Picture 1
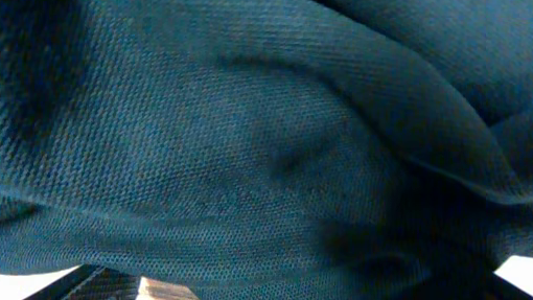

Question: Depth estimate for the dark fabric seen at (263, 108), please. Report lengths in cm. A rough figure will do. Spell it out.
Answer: seven centimetres

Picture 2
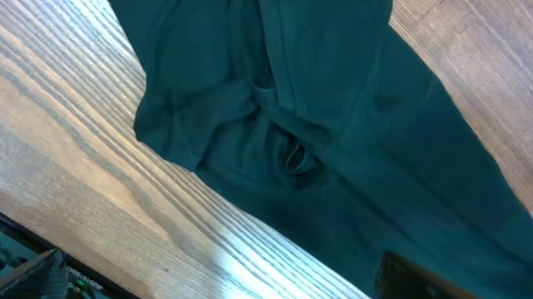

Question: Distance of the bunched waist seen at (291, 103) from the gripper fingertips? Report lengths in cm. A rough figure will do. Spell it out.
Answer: twenty centimetres

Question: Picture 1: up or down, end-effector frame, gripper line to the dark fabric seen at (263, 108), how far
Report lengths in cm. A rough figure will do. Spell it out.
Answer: up five centimetres

